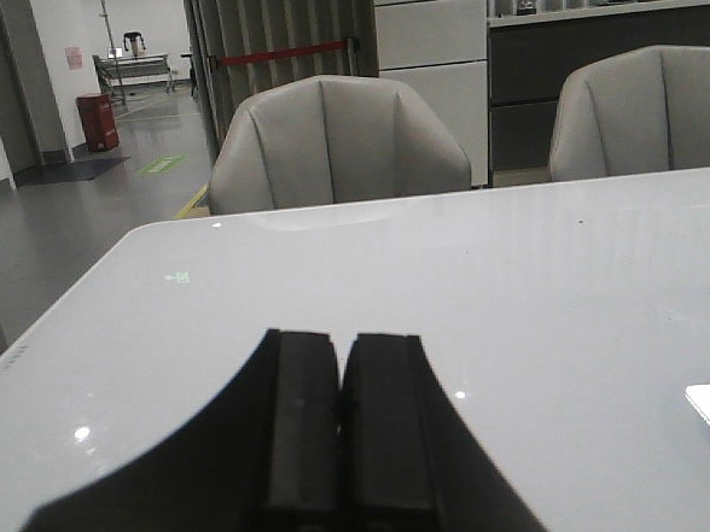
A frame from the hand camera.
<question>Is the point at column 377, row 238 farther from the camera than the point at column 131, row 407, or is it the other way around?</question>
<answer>As for the point at column 377, row 238 and the point at column 131, row 407, the farther away is the point at column 377, row 238.</answer>
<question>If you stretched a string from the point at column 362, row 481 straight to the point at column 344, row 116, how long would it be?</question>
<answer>The direct distance between the point at column 362, row 481 and the point at column 344, row 116 works out to 112.8 cm.</answer>
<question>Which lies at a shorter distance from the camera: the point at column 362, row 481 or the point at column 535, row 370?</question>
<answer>In this photo, of the point at column 362, row 481 and the point at column 535, row 370, the one closer to the camera is the point at column 362, row 481.</answer>
